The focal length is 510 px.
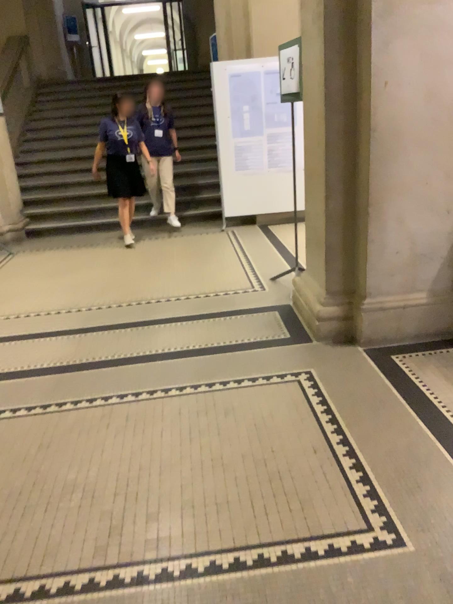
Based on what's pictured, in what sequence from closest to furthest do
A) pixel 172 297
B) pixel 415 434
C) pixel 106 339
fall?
pixel 415 434 < pixel 106 339 < pixel 172 297

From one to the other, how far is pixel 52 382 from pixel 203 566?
64.1 inches

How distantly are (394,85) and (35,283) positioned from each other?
11.7 feet

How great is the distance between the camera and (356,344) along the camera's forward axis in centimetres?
312

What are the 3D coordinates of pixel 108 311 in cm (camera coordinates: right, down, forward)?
(-92, 13, 397)

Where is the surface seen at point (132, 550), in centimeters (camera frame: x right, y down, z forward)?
(-32, 88, 176)

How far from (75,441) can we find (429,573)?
1572 mm

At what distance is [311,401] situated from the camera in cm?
255

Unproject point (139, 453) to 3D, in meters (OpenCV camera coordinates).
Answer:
(-0.38, 0.70, 2.26)

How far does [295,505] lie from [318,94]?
230cm

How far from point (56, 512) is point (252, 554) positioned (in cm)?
78

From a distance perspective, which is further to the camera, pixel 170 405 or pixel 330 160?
pixel 330 160

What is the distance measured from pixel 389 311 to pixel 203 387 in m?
1.21

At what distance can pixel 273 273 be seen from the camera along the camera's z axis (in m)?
4.55

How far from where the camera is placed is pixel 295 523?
5.93ft

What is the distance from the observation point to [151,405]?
2631mm

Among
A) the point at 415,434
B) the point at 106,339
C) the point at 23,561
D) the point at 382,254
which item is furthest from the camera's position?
the point at 106,339

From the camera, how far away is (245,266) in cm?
478

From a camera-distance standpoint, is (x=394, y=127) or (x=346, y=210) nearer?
(x=394, y=127)

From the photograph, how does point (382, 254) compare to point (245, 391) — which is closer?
point (245, 391)

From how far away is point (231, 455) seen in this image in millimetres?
2195

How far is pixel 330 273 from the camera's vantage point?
125 inches

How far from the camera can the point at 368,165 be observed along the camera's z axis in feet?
9.02
